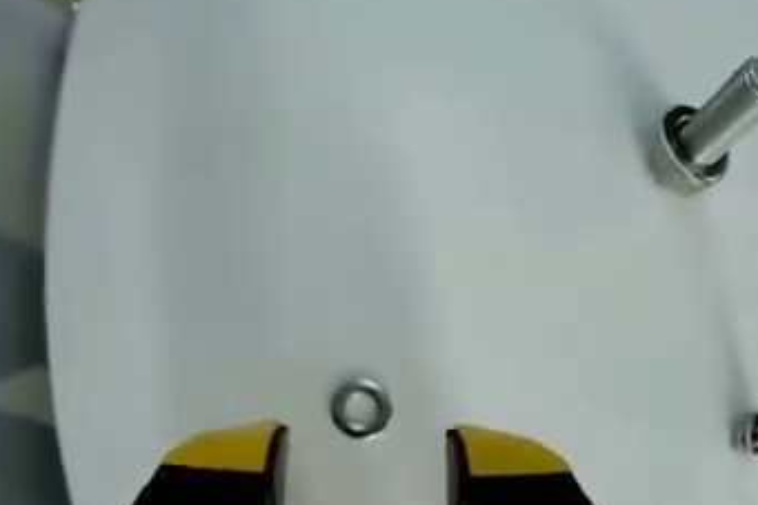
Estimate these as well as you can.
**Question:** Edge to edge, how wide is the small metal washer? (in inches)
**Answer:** 0.7 inches

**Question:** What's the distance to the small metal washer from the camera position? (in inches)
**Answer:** 5.6 inches

